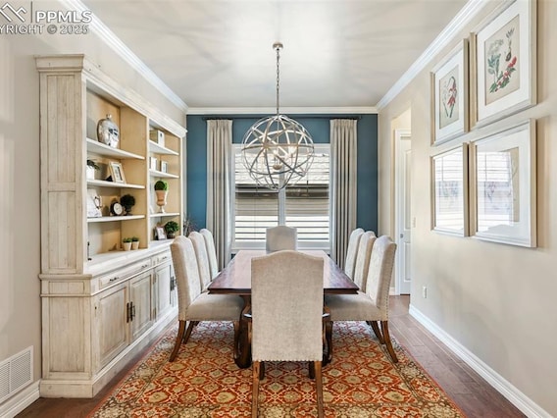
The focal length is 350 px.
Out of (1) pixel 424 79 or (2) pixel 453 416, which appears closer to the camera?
(2) pixel 453 416

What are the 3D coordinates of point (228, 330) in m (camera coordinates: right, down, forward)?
(-0.53, 1.31, 3.80)

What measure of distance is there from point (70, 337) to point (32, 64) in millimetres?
1911

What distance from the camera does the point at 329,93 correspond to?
496 cm

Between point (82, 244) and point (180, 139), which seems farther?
point (180, 139)

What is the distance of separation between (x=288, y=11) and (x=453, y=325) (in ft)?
10.2

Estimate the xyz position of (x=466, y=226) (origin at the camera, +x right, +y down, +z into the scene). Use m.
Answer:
(1.58, 0.15, 2.94)

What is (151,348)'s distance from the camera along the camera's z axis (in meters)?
3.33

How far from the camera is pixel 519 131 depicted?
7.43 feet

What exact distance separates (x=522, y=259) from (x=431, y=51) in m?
2.36

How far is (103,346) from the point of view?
2675 millimetres

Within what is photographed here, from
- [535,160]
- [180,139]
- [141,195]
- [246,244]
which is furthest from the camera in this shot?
[246,244]

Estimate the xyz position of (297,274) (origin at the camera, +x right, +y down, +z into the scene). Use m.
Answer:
(0.12, 0.41, 2.22)

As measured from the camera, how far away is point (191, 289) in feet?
10.3

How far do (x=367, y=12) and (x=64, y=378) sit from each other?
3.63m

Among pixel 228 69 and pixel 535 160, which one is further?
pixel 228 69

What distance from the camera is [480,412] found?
2.27m

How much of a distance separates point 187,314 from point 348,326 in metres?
1.81

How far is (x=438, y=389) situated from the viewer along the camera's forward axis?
2549 millimetres

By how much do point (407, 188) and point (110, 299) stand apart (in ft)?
13.9

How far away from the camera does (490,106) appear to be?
261 centimetres

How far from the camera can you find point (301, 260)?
7.20 feet

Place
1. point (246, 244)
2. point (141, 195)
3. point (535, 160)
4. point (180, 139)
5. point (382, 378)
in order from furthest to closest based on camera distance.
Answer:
1. point (246, 244)
2. point (180, 139)
3. point (141, 195)
4. point (382, 378)
5. point (535, 160)
